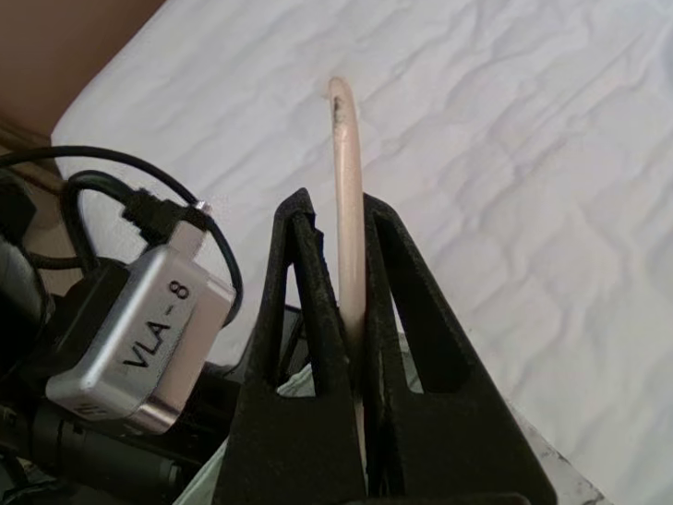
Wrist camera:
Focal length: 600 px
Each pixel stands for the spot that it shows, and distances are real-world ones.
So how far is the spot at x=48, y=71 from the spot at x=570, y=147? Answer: 1452 mm
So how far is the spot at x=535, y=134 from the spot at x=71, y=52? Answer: 1398 mm
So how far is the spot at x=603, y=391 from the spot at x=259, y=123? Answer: 460 mm
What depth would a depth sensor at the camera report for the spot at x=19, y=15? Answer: 1401 mm
